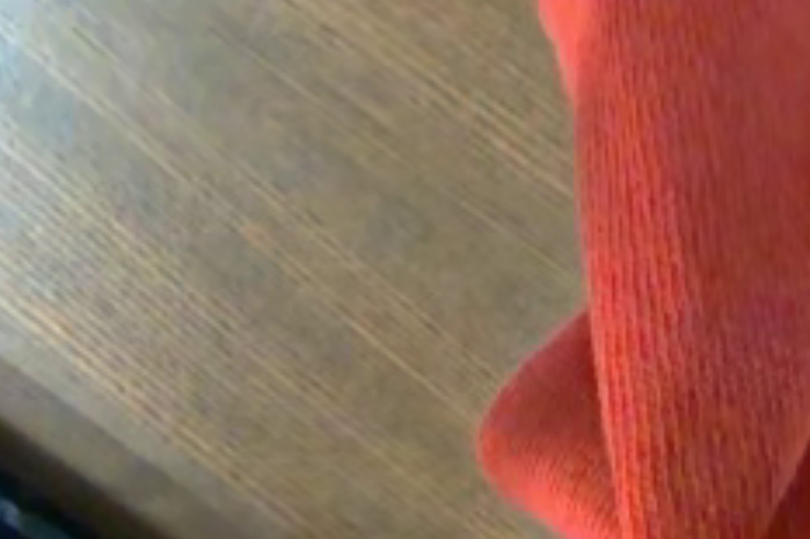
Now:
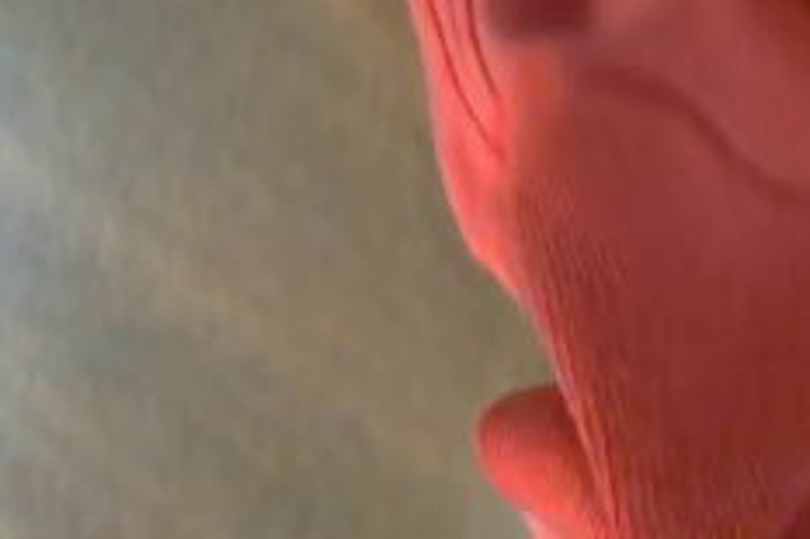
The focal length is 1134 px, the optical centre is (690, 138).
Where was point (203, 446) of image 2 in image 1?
[322, 156]
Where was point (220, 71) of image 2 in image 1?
out of view
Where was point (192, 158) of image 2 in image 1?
out of view
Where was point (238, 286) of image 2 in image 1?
out of view
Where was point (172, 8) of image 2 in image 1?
out of view
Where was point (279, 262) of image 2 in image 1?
out of view
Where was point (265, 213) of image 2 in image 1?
out of view
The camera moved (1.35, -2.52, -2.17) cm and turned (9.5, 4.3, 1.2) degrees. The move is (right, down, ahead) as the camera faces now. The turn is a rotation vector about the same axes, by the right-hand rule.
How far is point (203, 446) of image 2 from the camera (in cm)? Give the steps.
Same point in image 1: (322, 156)
Lens distortion: small
With the camera's turn undone = (322, 156) rotated by (-9.5, -4.3, -1.2) degrees = (220, 359)
Shift in y = 359 - 446 = -87 px
Pixels from centre = 359 - 138 = 221 px
Depth = (focal length * move down - pixels from centre * move ahead) / shift = (1134 * (-2.52) - 221 * (-2.17)) / (-87) = (-2857.68 - (-479.57)) / (-87) = -2378.11 / (-87) = 27.3 cm
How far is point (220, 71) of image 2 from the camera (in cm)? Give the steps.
Same point in image 1: out of view, so can't triangulate
Estimated depth ≈ 26.2 cm
